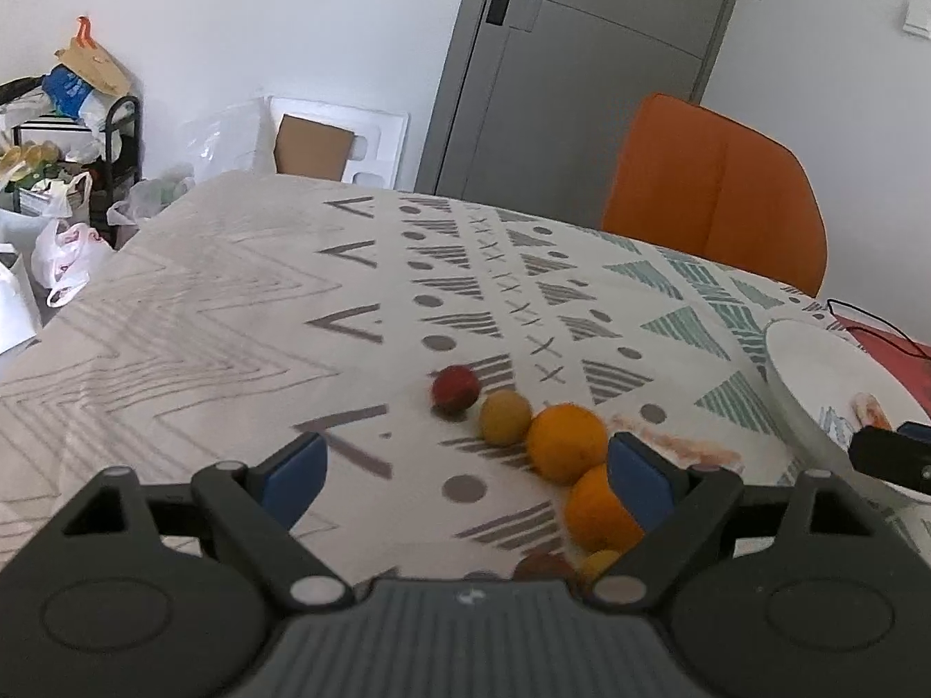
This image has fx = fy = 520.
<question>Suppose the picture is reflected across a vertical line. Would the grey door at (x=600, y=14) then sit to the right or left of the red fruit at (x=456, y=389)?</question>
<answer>left</answer>
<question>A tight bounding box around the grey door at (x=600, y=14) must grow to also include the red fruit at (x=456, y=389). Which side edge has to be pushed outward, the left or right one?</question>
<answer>left</answer>
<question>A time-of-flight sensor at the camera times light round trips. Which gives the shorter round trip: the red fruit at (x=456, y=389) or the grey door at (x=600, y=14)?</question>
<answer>the red fruit</answer>
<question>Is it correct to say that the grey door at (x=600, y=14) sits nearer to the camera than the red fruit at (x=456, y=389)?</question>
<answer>no</answer>
